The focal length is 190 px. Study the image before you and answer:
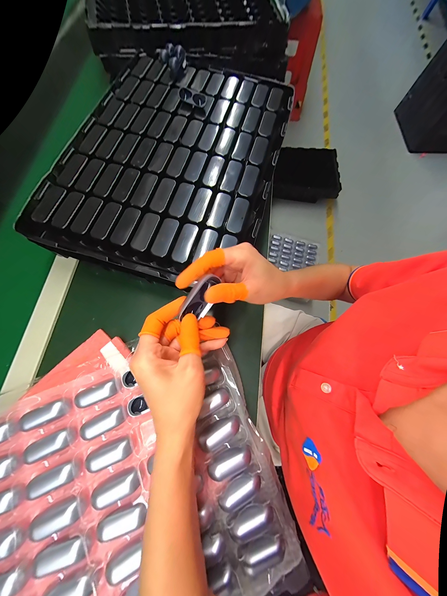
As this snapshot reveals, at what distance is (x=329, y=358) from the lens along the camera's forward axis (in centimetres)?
25.7

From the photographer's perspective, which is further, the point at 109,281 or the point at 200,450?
the point at 109,281

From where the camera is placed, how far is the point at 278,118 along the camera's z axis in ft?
1.21

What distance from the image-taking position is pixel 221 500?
0.24 m

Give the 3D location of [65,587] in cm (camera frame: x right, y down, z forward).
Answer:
(-16.9, 30.8, 20.2)

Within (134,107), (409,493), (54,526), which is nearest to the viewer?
(409,493)

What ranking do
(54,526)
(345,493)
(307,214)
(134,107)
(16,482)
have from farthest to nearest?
1. (307,214)
2. (134,107)
3. (16,482)
4. (54,526)
5. (345,493)

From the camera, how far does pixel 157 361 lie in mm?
162

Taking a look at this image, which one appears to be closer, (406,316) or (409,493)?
(409,493)

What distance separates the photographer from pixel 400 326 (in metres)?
0.22

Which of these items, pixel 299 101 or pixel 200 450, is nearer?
pixel 200 450

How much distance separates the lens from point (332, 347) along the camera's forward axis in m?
0.26

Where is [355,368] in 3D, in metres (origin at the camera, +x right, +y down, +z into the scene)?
(0.160, 0.085, 0.230)

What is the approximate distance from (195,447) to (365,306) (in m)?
0.29

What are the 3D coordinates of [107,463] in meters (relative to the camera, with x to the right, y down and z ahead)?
(-0.145, 0.207, 0.236)

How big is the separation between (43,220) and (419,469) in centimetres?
48.9

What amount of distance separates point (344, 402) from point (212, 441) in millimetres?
171

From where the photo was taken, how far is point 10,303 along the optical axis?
0.37 m

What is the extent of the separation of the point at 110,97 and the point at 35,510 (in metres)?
0.66

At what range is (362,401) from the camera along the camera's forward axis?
188mm

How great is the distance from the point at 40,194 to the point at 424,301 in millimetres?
545

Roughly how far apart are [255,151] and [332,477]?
0.46m

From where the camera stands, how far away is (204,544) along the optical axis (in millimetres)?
228
